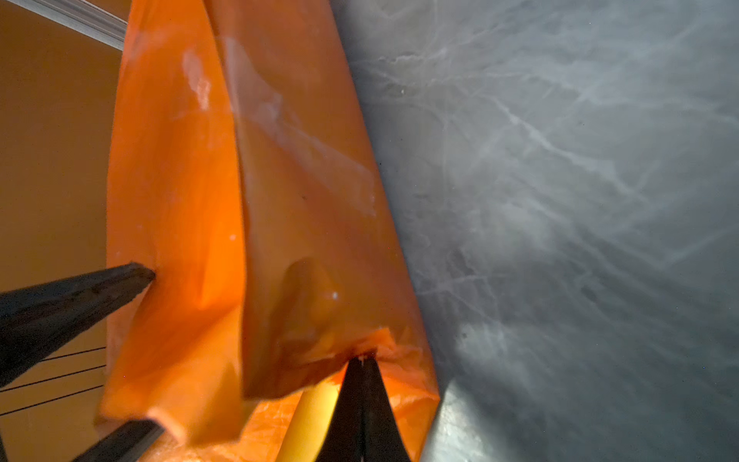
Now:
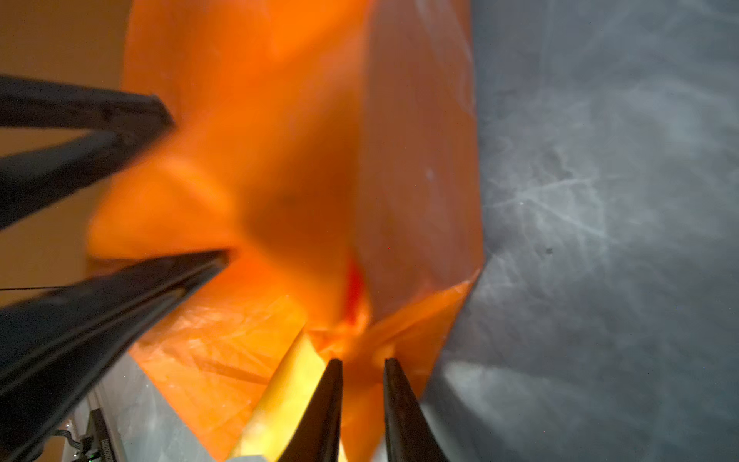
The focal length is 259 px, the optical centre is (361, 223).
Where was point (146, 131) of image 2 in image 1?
[129, 282]
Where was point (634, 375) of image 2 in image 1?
[532, 444]
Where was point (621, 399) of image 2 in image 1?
out of view
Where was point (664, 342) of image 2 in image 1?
[548, 416]
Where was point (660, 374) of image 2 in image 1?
[548, 443]
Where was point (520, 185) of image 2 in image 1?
[439, 277]
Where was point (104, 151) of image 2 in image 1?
[97, 302]
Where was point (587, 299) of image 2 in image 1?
[494, 378]
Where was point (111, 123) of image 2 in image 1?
[100, 287]
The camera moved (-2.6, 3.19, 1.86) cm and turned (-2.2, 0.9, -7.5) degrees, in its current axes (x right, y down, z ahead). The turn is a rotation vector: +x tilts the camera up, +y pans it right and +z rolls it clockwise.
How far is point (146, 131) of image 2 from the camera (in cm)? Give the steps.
Same point in image 1: (129, 282)
Lens distortion: small
Corrected for the turn = (129, 282) rotated by (2.2, -0.9, 7.5) degrees = (118, 241)
Parallax in y = 241 - 131 = 110 px
Pixels from centre = 241 - 223 = 18 px
Depth = (focal length * move down - pixels from centre * move ahead) / parallax = (259 * 3.19 - 18 * 1.86) / 110 = (826.21 - 33.48) / 110 = 792.73 / 110 = 7.2 cm
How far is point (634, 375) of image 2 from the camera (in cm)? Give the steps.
Same point in image 1: (532, 444)
Lens distortion: small, but non-square pixels can throw off triangulation
Depth by eye ≈ 6.6 cm
